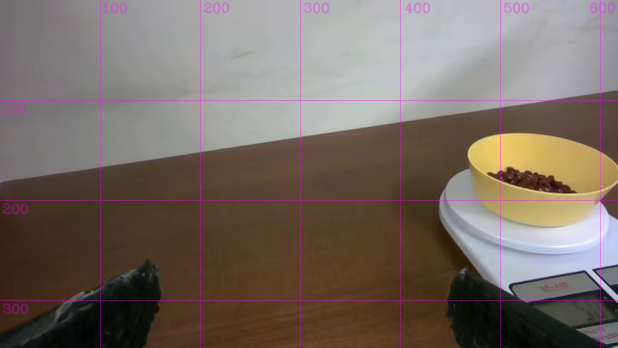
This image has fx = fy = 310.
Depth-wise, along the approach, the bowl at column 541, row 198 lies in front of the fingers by 154 millimetres.
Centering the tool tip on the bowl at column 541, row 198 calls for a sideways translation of 194 millimetres right.
